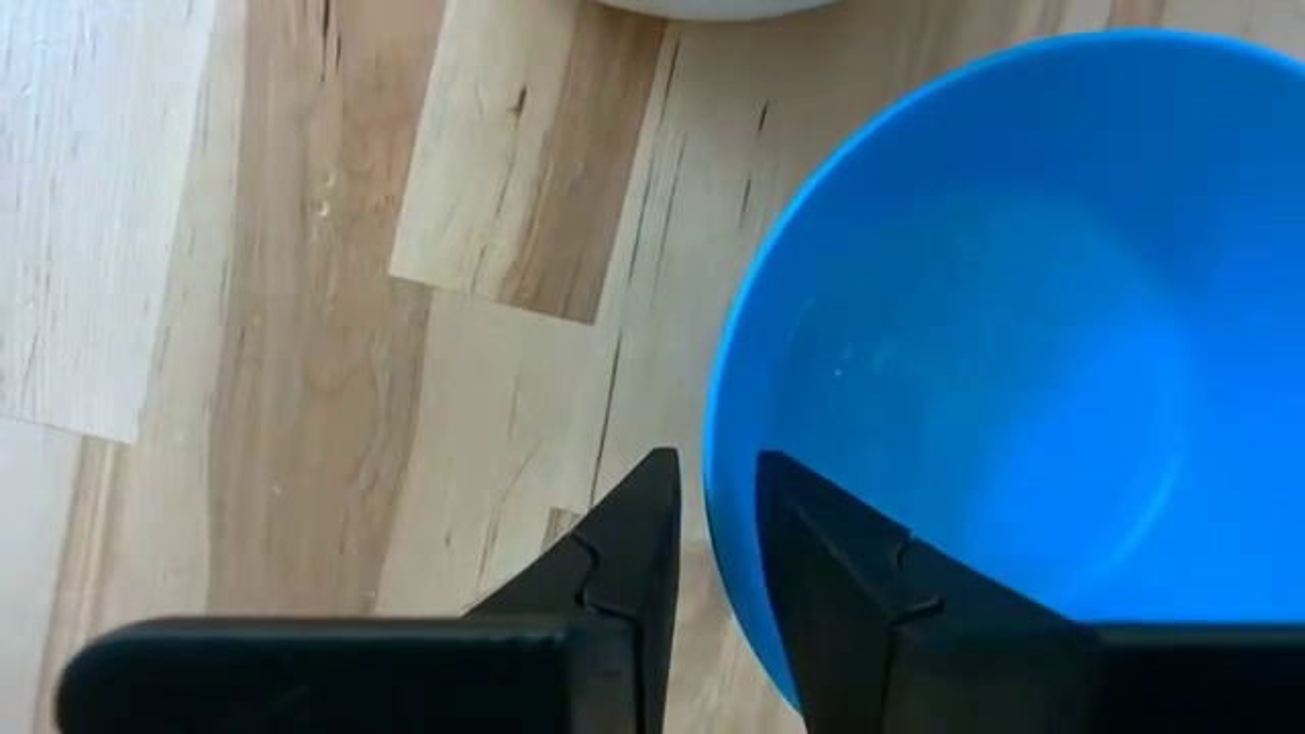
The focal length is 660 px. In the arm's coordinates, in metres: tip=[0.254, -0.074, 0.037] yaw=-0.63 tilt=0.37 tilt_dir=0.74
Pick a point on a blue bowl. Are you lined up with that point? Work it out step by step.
Blue bowl: at (1000, 349)
Spot straight below the gripper: (719, 488)
Gap right in the picture ≈ 0.067 m
Gap up in the picture ≈ 0.024 m
Picture right, in the arm's axes = (cos(yaw), sin(yaw)) = (cos(-0.63), sin(-0.63)) = (0.808, -0.589)
Picture up, in the arm's axes = (-sin(yaw), cos(yaw)) = (0.589, 0.808)
Move = gap right * picture right + gap up * picture up = 0.067 * (0.808, -0.589) + 0.024 * (0.589, 0.808) = (0.068, -0.020) m
Target = tip + move = (0.254, -0.074) + (0.068, -0.020) = (0.322, -0.094) m
Length of the move = sqrt(0.068^2 + (-0.020)^2) = 0.071 m
Lined up (within 0.02 m)? 0.071 >= 0.02, so no
